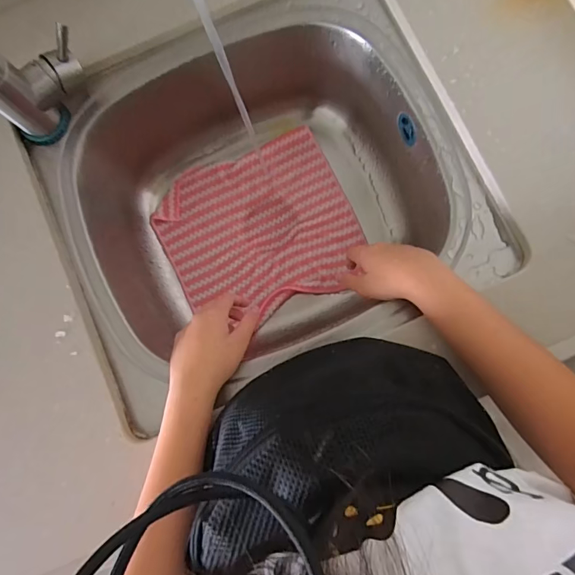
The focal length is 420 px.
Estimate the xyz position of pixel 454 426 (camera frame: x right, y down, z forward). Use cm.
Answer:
(11.9, 9.9, 30.4)

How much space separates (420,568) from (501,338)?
21.7cm

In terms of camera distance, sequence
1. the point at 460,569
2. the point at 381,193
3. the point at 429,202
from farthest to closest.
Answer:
the point at 381,193
the point at 429,202
the point at 460,569

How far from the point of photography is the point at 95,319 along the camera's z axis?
42.8 centimetres

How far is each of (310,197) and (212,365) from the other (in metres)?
0.305

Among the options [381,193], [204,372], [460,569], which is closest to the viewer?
[460,569]

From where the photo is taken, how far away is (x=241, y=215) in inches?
23.84

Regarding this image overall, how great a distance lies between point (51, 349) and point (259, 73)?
0.385m

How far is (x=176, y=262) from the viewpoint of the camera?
1.960 ft

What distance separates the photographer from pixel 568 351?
0.387 m

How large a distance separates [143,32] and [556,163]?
513mm

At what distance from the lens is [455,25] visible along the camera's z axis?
1.406 ft

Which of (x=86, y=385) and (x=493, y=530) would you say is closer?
(x=493, y=530)

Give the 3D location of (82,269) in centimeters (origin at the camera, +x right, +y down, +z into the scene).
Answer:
(-21.2, -1.8, 43.7)

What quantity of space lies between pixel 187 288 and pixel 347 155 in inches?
11.53

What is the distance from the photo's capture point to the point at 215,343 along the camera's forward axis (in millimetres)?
406

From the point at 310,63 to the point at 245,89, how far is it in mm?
87

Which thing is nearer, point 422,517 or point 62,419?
point 422,517

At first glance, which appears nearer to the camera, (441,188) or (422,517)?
(422,517)

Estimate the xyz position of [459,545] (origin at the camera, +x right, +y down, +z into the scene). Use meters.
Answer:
(0.077, 0.115, 0.191)

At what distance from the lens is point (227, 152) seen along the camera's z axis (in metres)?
0.603

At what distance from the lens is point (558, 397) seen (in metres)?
0.320

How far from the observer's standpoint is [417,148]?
0.478 metres
